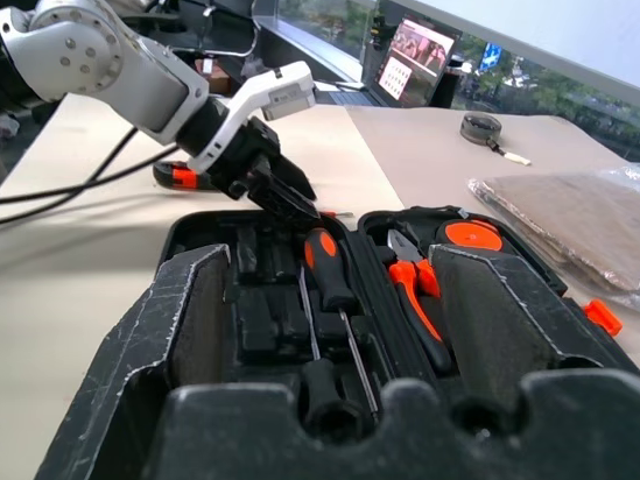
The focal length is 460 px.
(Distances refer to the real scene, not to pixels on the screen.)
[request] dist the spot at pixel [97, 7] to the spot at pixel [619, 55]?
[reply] 81.4 centimetres
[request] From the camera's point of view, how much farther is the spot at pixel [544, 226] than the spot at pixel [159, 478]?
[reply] 37.2 centimetres
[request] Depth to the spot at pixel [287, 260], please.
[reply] 34.8 centimetres
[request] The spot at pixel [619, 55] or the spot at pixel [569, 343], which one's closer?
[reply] The spot at pixel [569, 343]
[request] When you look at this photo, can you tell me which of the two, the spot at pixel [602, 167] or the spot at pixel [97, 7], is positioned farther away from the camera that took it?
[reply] The spot at pixel [602, 167]
